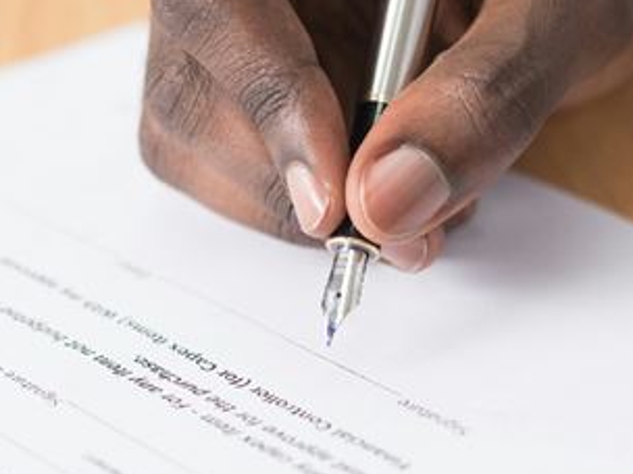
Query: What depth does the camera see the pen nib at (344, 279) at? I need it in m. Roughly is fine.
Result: Roughly 0.40 m
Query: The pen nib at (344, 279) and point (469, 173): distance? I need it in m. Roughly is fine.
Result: Roughly 0.03 m
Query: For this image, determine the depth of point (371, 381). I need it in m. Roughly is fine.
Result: Roughly 0.39 m
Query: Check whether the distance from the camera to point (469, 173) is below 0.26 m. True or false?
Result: False
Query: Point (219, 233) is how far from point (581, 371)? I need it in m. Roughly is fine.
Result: Roughly 0.09 m
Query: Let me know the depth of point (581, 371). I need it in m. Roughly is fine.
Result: Roughly 0.40 m
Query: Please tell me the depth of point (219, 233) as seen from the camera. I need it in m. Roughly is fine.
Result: Roughly 0.43 m
